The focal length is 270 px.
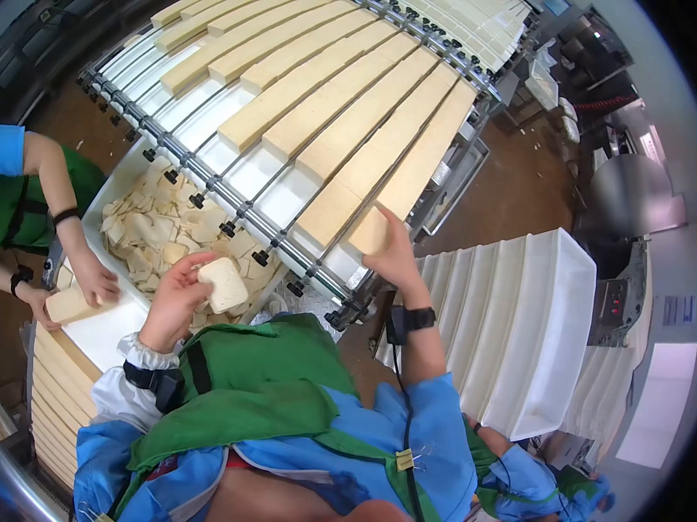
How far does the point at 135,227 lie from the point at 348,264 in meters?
0.617

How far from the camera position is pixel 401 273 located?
469 mm

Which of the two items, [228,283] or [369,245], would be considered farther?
[369,245]

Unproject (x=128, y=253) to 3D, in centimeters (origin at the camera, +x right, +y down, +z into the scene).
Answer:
(-64.9, -2.1, 60.0)

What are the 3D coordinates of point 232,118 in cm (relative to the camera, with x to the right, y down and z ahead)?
(-24.5, -31.4, 48.5)

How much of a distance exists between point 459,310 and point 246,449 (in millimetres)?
1010

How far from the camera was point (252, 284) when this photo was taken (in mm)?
765

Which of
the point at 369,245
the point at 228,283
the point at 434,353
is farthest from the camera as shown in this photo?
the point at 369,245

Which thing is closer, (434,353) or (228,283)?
(228,283)

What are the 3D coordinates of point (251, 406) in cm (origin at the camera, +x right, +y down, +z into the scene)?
(-9.3, 14.6, 22.6)

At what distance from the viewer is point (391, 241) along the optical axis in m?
0.493

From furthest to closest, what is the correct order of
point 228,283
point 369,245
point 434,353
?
point 369,245, point 434,353, point 228,283

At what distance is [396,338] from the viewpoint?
0.445 m

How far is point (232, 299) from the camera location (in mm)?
360

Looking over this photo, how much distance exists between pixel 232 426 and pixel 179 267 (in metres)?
0.241

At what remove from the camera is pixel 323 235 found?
0.505m

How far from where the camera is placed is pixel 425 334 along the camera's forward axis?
1.470ft

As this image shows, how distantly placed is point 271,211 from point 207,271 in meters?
0.223

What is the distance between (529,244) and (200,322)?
1.088 metres

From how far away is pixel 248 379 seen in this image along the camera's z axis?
0.330 m

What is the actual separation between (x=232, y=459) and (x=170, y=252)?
0.635 m

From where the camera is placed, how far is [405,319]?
456mm
